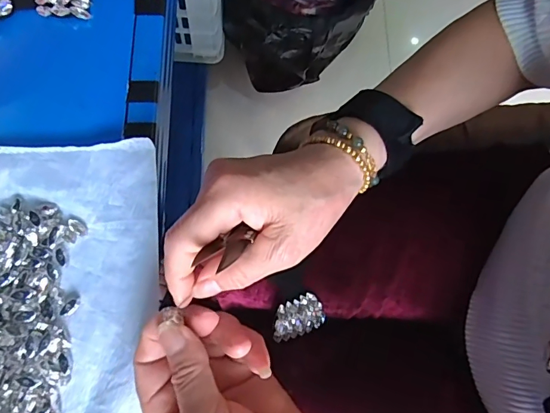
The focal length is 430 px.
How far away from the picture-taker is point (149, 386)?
24.5 centimetres

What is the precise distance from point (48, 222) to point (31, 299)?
0.048 metres

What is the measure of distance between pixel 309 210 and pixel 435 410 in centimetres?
22.6

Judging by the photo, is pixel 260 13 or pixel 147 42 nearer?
pixel 147 42

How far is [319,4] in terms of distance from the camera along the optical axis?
0.809 meters

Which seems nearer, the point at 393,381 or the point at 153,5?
the point at 153,5

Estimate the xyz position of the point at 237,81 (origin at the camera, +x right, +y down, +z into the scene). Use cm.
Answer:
(-8.3, -28.2, 92.7)

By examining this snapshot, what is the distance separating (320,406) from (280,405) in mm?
115

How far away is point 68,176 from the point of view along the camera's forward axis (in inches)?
11.00

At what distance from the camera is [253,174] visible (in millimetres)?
225

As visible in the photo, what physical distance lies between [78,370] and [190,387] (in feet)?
0.301

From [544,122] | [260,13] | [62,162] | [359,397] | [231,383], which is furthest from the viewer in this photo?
[260,13]

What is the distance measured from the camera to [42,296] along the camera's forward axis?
26.9 cm

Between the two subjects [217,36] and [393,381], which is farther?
[217,36]

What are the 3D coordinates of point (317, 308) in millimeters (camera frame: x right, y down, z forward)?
(36, 85, 376)

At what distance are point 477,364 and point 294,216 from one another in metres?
0.243

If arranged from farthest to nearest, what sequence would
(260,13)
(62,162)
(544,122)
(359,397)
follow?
(260,13) > (544,122) > (359,397) > (62,162)

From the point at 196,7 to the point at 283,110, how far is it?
36.0cm

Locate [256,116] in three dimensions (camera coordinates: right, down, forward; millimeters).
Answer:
(-44, -215, 986)

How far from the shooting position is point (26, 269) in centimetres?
27.0

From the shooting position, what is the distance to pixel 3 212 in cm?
27.4

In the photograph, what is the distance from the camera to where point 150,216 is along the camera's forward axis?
27.8cm

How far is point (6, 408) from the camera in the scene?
0.254 metres
